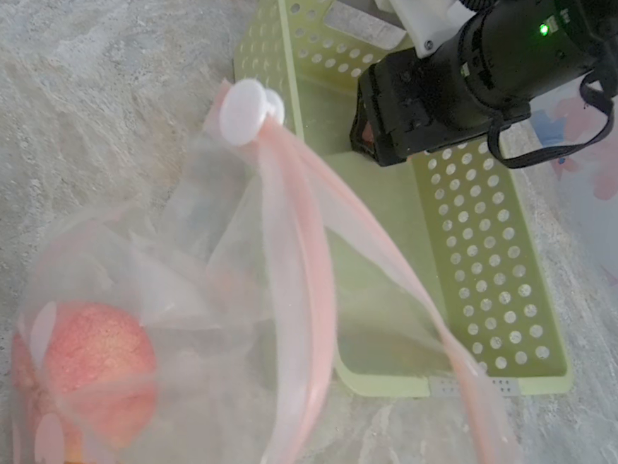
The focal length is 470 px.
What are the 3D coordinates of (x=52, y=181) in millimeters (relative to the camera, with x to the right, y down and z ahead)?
(-159, -29, 274)

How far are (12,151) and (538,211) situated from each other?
55.6 cm

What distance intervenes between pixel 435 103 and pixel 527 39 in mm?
70

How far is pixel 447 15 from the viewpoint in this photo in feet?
1.15

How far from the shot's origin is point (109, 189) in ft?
0.97

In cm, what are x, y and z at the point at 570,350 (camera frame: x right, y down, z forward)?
(26.3, 11.9, 53.9)

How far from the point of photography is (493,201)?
0.43 metres

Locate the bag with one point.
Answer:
(215,270)

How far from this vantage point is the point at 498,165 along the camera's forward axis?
43.6 centimetres

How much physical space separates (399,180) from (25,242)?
337 mm

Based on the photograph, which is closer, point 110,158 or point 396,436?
point 110,158

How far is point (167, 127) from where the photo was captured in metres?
0.34

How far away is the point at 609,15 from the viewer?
26.1 centimetres

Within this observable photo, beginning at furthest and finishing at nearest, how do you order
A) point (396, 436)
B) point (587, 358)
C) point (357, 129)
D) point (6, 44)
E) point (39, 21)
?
point (587, 358) → point (357, 129) → point (396, 436) → point (39, 21) → point (6, 44)

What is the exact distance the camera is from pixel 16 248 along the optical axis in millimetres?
246

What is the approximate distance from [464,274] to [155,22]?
32.3cm

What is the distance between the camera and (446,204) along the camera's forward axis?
467mm

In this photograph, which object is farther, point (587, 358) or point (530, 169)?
point (530, 169)
